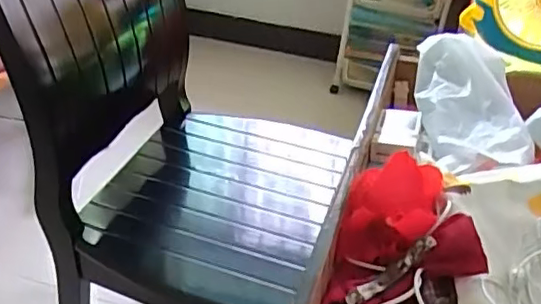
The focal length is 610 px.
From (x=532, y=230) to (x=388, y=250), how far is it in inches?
4.57

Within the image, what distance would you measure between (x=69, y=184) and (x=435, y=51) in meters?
0.52

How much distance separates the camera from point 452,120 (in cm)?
67.6

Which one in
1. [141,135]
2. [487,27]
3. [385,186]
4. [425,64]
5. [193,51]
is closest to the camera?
[385,186]

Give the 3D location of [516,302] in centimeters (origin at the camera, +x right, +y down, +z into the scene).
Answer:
(19.1, 11.7, 47.5)

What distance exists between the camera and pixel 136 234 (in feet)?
2.84

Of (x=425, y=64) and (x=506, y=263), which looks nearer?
(x=506, y=263)

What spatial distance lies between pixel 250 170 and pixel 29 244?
0.62 metres

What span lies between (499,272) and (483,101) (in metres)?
0.26

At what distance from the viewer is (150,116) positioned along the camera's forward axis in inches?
41.33

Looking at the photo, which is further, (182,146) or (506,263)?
(182,146)

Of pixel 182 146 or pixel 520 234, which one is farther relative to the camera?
pixel 182 146

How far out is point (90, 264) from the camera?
0.84m

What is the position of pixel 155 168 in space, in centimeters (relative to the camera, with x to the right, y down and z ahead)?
(-19.2, 2.7, 100.7)

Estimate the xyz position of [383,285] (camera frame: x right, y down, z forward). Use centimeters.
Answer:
(8.8, 10.4, 47.4)

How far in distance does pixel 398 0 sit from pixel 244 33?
634 millimetres

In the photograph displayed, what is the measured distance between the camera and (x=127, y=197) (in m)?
0.94

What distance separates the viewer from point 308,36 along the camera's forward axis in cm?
209.1

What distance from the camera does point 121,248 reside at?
86.8 cm

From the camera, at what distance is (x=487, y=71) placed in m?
0.72

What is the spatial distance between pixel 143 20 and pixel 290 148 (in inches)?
13.80

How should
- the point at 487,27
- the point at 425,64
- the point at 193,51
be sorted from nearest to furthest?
the point at 425,64, the point at 487,27, the point at 193,51

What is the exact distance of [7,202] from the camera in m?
1.43
